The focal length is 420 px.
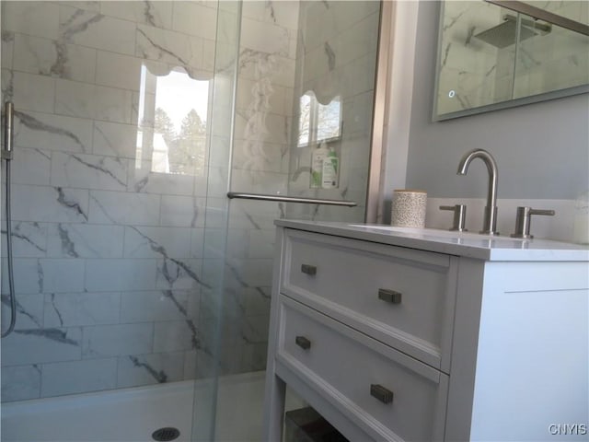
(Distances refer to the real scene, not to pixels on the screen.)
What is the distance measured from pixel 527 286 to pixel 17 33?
7.30ft

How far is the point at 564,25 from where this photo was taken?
3.79 feet

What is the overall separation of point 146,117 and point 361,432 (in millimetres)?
1787

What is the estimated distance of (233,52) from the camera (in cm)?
166

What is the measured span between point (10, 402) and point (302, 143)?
1.84 m

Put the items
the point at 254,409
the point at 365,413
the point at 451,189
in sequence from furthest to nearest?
the point at 254,409, the point at 451,189, the point at 365,413

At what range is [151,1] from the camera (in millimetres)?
2092

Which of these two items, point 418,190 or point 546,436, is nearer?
point 546,436

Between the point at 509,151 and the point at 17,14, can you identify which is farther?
the point at 17,14

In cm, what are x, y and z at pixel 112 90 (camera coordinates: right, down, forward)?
(-89, -64, 206)

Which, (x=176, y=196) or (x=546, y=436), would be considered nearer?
(x=546, y=436)

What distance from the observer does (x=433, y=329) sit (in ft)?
2.47

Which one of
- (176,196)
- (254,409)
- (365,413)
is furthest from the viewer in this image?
(176,196)

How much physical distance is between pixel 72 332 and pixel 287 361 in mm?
1362

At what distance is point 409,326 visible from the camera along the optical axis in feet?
2.67

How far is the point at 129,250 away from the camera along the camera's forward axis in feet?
7.03

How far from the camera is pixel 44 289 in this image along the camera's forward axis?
2.00 m

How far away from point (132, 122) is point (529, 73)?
1.73 metres

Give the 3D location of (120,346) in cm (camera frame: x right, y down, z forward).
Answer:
(-90, 64, 216)

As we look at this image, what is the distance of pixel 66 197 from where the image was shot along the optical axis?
2.01m

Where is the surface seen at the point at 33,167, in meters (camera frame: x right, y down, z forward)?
(-1.20, -0.25, 1.94)

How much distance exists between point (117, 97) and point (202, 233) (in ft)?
2.63

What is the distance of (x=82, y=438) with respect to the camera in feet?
5.90
